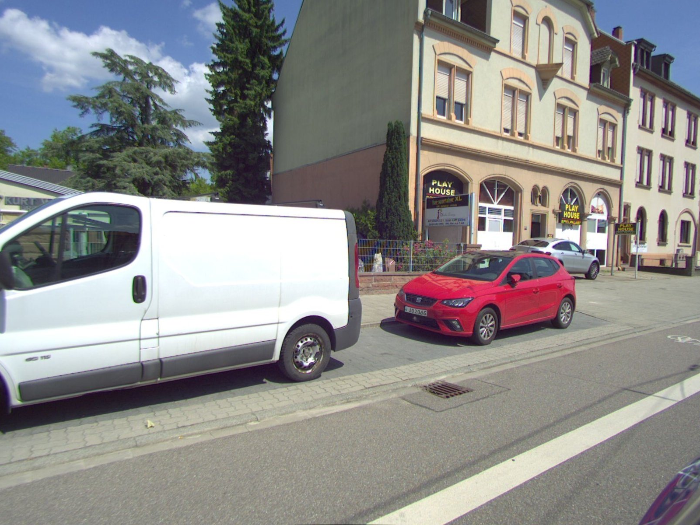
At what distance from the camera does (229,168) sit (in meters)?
25.1

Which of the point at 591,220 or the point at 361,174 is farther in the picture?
the point at 591,220

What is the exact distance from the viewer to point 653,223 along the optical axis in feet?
89.0

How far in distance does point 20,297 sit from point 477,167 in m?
16.9

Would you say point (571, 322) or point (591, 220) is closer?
point (571, 322)

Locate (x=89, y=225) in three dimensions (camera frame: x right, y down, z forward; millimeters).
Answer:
(-2598, -361, 4297)

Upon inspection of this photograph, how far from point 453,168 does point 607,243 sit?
12850mm

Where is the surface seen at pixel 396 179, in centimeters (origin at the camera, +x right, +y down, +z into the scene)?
(161, -278, 1504)

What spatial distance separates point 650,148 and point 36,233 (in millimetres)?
31716

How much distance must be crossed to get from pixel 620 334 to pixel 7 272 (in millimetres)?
9074

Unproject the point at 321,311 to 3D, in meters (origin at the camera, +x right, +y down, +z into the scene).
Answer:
(-0.33, 0.54, 4.99)

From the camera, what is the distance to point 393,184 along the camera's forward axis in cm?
1507

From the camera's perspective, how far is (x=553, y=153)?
2069 cm

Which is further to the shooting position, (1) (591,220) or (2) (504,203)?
(1) (591,220)

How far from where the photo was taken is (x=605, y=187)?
23.6 metres

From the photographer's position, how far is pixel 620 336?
316 inches

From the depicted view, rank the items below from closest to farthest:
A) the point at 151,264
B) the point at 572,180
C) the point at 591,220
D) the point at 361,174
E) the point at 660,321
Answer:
the point at 151,264
the point at 660,321
the point at 361,174
the point at 572,180
the point at 591,220

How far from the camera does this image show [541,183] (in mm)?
20330

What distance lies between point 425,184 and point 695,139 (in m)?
25.8

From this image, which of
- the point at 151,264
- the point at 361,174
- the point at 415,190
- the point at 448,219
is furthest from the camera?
the point at 361,174

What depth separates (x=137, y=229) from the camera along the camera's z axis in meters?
3.76

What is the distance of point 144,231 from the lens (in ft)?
12.6

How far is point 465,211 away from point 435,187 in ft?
9.82
